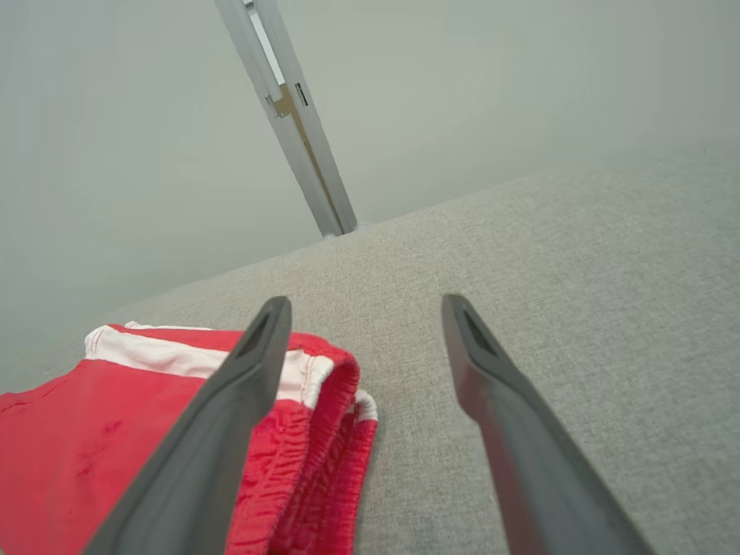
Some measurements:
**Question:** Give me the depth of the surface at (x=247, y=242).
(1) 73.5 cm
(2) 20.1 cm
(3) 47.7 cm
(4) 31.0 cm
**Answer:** (1)

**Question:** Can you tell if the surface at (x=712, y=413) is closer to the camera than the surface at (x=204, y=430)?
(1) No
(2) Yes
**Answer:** (1)

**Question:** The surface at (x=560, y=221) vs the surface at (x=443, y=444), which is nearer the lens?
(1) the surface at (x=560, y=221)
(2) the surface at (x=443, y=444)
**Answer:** (2)

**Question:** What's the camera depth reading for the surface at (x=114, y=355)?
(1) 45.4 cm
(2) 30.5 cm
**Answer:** (2)

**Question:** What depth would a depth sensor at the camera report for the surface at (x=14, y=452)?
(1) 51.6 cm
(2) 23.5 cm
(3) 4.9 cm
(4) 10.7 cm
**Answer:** (2)

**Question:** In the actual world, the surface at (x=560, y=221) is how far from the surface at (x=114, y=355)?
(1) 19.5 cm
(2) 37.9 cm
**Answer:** (2)

